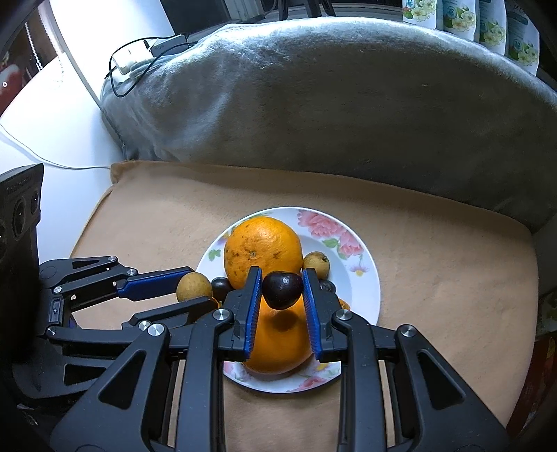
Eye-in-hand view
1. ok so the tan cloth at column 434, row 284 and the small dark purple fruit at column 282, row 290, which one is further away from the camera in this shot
tan cloth
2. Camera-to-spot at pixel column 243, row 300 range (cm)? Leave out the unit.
9.0
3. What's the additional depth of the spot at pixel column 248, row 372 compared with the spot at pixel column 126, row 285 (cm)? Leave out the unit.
3.9
